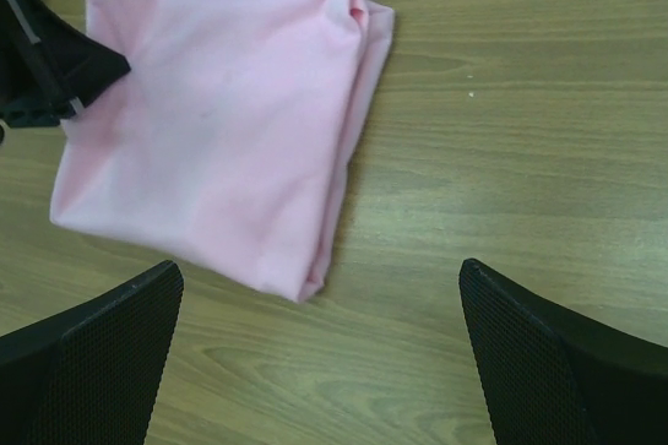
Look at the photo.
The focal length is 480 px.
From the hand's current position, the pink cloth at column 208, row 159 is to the left.
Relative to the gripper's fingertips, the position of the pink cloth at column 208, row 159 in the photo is higher.
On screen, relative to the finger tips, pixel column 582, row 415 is lower.
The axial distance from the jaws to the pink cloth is 6.0 inches.
